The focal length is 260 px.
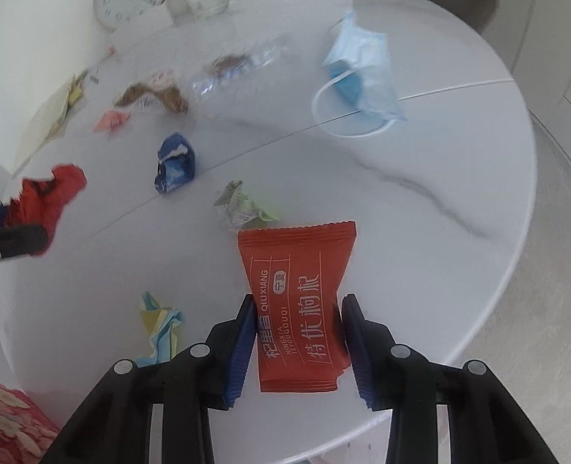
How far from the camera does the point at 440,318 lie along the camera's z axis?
0.142 metres

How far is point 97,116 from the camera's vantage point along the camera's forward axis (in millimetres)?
368

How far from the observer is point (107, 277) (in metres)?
0.207

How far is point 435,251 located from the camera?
0.161 metres

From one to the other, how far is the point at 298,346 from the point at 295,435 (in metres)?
0.087

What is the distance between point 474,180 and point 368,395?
0.640 ft

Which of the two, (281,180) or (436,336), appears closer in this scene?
(436,336)

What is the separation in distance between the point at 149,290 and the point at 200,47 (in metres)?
0.433

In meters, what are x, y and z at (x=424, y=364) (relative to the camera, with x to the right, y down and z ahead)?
(0.042, 0.040, 0.064)

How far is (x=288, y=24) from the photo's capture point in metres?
0.354

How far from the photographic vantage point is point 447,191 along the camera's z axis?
0.176m

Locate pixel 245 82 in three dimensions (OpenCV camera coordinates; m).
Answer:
(-0.051, -0.183, 0.283)

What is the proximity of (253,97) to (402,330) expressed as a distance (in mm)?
267

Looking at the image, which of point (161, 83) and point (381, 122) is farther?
point (161, 83)

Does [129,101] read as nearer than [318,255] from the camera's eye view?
No

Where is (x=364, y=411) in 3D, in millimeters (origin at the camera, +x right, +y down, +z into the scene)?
(47, 111, 129)

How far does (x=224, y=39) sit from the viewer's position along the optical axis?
372 mm

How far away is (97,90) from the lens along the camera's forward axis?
1.471 feet

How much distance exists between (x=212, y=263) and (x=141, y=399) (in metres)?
0.134

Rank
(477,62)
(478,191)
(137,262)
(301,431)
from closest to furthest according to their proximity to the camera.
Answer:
(301,431)
(478,191)
(137,262)
(477,62)

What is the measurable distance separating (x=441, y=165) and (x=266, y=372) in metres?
0.200

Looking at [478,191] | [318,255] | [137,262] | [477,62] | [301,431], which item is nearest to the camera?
[318,255]

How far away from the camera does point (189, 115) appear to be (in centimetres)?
27.8
